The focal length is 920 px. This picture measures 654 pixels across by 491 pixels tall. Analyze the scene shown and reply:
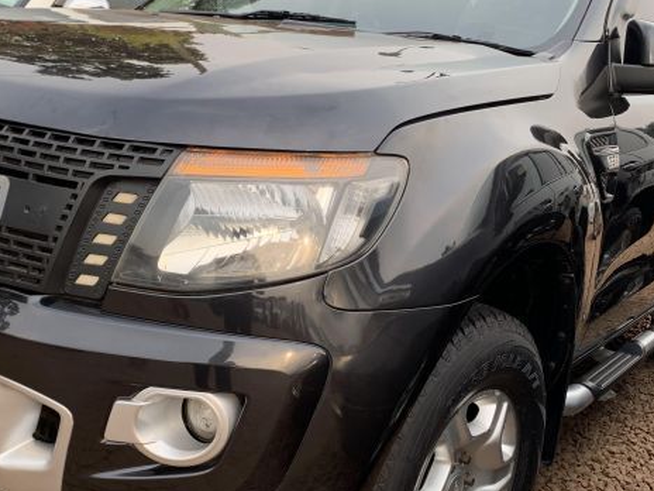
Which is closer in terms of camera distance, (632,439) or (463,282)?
(463,282)

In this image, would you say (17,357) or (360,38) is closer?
(17,357)

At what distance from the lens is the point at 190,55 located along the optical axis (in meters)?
1.88

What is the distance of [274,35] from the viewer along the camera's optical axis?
7.38 ft

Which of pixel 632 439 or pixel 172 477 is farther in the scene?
pixel 632 439

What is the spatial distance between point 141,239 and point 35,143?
27 cm

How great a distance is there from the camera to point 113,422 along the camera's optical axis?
1.51m

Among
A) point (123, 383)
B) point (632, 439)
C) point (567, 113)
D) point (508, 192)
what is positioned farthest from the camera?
point (632, 439)

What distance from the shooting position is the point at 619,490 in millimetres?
3148

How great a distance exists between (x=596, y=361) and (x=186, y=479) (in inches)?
76.0

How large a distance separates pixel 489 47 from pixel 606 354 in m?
1.27

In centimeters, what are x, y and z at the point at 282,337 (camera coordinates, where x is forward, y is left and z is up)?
(151, 7, -15)

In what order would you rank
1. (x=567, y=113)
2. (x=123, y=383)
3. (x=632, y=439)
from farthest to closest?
(x=632, y=439)
(x=567, y=113)
(x=123, y=383)

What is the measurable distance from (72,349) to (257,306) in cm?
32

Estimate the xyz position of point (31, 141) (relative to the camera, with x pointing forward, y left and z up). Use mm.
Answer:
(1588, 518, 182)

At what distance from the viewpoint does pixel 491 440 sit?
2062 mm

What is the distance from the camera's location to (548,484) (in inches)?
123

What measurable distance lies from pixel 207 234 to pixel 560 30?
4.49 ft

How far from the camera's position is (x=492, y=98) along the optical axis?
6.41ft

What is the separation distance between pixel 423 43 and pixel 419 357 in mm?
1007

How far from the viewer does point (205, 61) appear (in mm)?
1820

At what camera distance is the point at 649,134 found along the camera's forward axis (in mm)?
2719

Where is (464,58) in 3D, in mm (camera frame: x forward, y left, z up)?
(2149, -311, 425)
